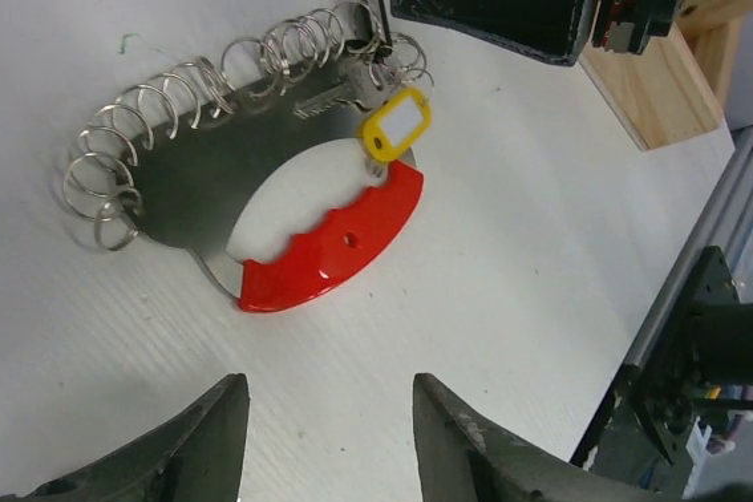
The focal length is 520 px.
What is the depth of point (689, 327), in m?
0.392
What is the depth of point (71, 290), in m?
0.165
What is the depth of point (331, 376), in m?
0.220
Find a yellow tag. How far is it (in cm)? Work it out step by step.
Position in the image: (397, 125)
Edges: (380, 108), (413, 141)
Span in pixels = √((413 − 380)² + (141 − 108)²) = 47 px
Actual span ≈ 2.2 cm
Distance from the camera = focal length × actual span ÷ span in pixels = 520 × 2.2 ÷ 47 = 24.3 cm
